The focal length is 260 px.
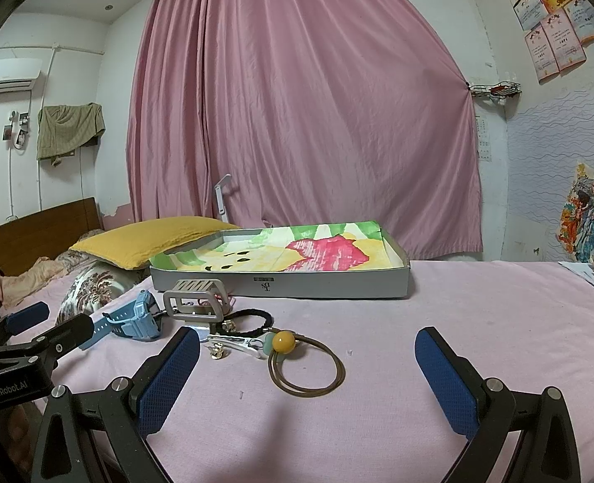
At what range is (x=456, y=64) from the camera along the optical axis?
0.975 meters

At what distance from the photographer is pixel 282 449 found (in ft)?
0.354

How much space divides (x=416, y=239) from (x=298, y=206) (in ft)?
2.294

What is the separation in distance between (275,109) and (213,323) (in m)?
1.415

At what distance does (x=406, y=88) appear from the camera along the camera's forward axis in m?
1.094

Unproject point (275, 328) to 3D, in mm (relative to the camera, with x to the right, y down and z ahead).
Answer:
(-21, 81, 228)

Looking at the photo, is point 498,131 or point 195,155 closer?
point 498,131

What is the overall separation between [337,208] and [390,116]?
1.940ft

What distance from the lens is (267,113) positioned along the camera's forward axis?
1.360 meters

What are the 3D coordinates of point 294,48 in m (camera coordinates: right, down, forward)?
(-0.027, -1.134, 1.180)

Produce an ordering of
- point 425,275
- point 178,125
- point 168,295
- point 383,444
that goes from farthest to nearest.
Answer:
point 178,125
point 425,275
point 168,295
point 383,444

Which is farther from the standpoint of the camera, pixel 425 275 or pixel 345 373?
pixel 425 275

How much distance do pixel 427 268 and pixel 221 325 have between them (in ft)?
0.969

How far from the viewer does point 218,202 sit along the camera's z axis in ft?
5.047

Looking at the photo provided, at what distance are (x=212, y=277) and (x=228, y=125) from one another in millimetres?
1461

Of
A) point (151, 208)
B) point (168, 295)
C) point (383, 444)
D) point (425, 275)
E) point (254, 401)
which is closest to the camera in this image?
point (383, 444)

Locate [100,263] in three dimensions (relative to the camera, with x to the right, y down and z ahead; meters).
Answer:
(-0.647, 0.059, 0.652)

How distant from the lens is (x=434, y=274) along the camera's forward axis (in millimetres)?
323

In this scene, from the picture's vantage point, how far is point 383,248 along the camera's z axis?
426 mm

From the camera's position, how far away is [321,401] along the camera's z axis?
143 millimetres

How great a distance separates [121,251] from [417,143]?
1.363 m

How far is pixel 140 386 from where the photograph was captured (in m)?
0.061

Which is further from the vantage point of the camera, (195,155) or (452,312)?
(195,155)
